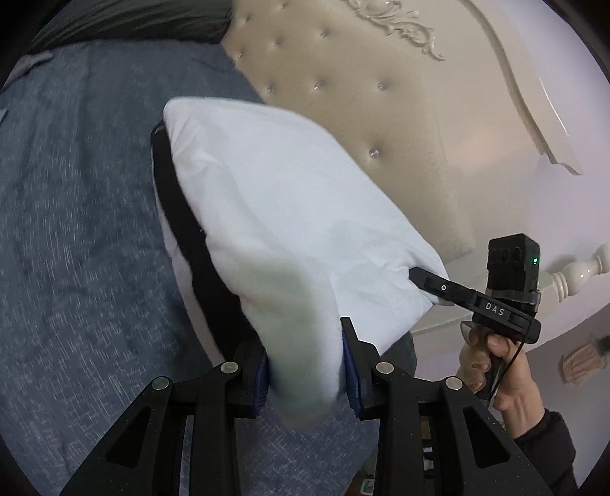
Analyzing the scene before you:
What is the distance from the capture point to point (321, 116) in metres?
0.394

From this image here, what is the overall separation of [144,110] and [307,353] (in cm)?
41.9

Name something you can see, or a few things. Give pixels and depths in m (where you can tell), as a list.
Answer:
- headboard (381, 115): 0.337 m
- white shirt (290, 214): 0.166 m
- bed (76, 229)

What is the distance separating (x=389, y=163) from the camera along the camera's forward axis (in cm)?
37.1

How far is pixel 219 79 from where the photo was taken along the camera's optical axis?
388mm

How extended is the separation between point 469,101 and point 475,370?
394 mm

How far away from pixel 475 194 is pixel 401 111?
0.191m

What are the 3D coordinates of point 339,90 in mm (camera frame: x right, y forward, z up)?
(59, 353, 310)

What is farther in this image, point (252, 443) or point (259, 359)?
point (252, 443)

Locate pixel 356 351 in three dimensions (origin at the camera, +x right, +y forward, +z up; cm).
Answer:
(1.9, 8.2, -3.7)

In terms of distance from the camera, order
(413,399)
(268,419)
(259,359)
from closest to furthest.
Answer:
1. (413,399)
2. (259,359)
3. (268,419)

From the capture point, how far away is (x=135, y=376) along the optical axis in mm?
149

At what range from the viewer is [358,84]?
1.083 feet

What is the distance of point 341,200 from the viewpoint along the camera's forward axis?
19.3 cm

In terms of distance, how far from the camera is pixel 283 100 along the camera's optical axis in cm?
41.5

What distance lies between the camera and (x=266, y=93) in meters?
0.425

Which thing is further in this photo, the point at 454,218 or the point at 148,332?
the point at 454,218

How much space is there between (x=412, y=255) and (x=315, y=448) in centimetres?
25.5
